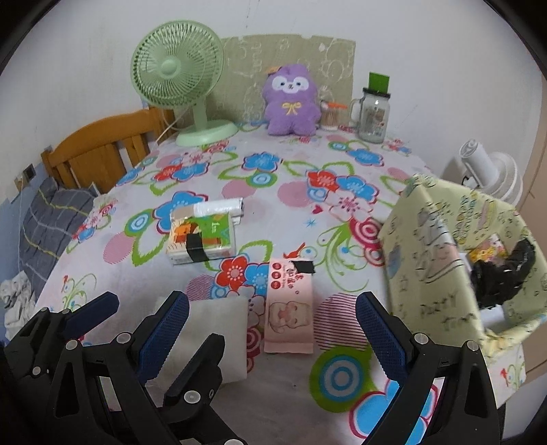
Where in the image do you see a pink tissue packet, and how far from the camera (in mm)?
(289, 308), 170 mm

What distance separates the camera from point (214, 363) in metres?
0.089

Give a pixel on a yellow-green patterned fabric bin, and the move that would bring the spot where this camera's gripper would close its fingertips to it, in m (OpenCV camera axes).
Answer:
(434, 246), offset (0.106, -0.028, -0.020)

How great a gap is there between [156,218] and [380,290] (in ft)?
0.982

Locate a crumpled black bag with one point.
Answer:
(503,277)

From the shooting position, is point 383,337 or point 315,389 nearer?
point 383,337

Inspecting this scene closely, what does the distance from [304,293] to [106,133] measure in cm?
88.3

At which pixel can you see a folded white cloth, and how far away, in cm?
[219, 329], 14.8 cm

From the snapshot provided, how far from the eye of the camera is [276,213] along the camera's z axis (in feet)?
0.885

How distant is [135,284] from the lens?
197 mm

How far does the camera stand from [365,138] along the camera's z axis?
18.01 inches

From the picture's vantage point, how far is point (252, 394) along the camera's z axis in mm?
127

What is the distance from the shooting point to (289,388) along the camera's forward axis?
129mm

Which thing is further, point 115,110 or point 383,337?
point 115,110

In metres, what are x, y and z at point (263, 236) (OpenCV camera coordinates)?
(-0.009, 0.002, 0.242)

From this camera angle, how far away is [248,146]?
0.433 m

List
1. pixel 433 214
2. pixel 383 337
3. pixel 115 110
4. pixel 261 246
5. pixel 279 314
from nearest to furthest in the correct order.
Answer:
pixel 383 337 → pixel 433 214 → pixel 279 314 → pixel 261 246 → pixel 115 110

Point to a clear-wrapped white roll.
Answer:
(219, 207)

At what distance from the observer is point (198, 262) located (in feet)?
0.714

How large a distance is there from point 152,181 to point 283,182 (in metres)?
0.253

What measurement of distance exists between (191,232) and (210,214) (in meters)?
0.032

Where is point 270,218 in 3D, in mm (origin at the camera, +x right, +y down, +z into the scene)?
(-1, -20, 263)
